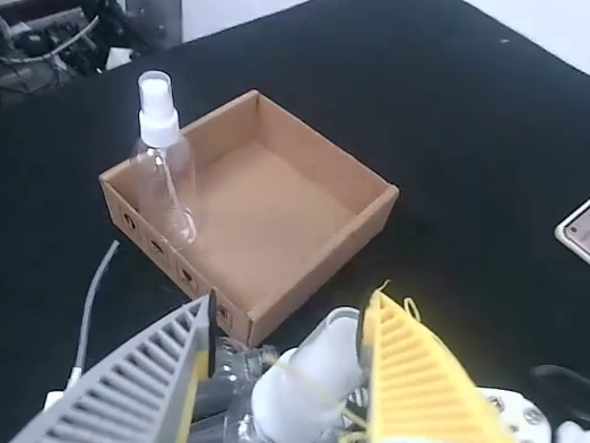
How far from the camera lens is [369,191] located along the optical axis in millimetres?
435

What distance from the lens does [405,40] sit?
62.1cm

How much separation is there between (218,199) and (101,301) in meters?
0.129

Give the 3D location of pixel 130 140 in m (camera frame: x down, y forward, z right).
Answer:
(-0.076, 0.472, -0.154)

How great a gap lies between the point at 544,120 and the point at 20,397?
1.791 feet

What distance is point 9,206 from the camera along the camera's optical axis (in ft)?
1.361

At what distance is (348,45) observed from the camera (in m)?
0.605

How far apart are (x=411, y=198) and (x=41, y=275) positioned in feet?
1.057

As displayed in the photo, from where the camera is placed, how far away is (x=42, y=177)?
0.434m

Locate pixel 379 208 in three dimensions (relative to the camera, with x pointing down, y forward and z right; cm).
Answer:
(-1.0, 40.3, 6.5)

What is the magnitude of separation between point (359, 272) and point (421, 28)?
1.193 feet

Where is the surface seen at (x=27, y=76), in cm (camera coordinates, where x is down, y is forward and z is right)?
(-41.4, 142.5, -76.2)

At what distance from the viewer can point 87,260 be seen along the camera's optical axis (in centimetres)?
39.4

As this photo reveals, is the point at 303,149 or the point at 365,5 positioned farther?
the point at 365,5

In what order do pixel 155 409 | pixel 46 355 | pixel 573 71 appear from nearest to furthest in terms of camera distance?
pixel 155 409 < pixel 46 355 < pixel 573 71

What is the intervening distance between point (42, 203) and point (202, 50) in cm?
26.2

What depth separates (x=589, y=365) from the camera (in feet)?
1.312

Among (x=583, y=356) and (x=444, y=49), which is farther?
(x=444, y=49)

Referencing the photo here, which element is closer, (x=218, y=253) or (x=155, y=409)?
(x=155, y=409)

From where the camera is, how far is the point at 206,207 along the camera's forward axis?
43.6 centimetres

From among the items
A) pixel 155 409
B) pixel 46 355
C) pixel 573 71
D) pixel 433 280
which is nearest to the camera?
pixel 155 409

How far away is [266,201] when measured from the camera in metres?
0.446

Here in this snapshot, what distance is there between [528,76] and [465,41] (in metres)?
0.085
